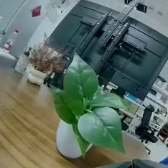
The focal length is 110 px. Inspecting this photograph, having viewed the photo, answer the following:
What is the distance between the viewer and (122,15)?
93.0 cm

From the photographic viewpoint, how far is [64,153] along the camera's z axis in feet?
0.732

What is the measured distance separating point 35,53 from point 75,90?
0.603 metres

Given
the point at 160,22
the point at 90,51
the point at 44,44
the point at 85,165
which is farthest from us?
the point at 160,22

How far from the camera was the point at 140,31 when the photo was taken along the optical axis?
36.73 inches

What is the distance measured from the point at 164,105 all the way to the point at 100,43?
332.5cm

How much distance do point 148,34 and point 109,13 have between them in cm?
44.7

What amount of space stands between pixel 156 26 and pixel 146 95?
242.1 cm

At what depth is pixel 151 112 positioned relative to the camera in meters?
2.185

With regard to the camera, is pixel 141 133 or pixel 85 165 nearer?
pixel 85 165

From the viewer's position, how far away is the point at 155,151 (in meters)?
2.274

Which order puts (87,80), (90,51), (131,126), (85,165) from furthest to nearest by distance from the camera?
(131,126) > (90,51) > (85,165) > (87,80)

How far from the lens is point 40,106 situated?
0.444 meters

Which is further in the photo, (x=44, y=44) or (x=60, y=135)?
(x=44, y=44)

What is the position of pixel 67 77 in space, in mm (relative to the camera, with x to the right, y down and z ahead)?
(-25, -10, 182)

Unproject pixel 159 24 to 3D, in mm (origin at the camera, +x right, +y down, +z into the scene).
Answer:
(1488, -1447, 1959)

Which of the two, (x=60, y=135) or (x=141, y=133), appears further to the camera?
(x=141, y=133)

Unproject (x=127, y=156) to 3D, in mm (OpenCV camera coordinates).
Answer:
(142, 265, 319)

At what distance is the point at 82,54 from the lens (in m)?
0.958

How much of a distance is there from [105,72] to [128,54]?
0.892 feet

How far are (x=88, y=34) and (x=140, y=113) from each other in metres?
2.991

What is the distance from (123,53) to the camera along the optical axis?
942mm

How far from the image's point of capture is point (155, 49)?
853mm
